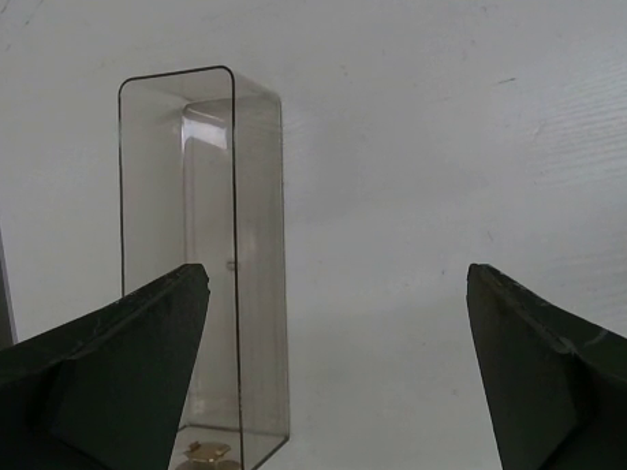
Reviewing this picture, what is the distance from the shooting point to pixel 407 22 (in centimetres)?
30.9

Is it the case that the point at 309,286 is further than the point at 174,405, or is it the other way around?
the point at 309,286

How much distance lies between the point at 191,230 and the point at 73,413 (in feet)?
0.957

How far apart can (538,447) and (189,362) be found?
86 millimetres

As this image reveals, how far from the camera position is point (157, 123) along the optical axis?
1.146 feet

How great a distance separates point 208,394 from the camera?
367 millimetres

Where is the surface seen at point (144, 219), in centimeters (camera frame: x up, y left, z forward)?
(1.0, 10.3, 33.5)

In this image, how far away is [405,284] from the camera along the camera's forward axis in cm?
31.4

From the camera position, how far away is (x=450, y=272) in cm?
30.4

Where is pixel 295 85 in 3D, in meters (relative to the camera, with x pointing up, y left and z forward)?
(0.095, 0.011, 0.339)

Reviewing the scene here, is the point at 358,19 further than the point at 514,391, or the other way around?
the point at 358,19

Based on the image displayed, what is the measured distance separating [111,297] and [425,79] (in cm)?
26.8

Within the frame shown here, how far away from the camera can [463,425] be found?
30.3cm

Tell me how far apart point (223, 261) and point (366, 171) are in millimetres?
115

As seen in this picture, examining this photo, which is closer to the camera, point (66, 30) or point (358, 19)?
point (358, 19)

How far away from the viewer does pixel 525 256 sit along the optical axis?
11.32 inches

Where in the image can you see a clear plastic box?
[216,209]

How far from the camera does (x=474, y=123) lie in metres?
0.296
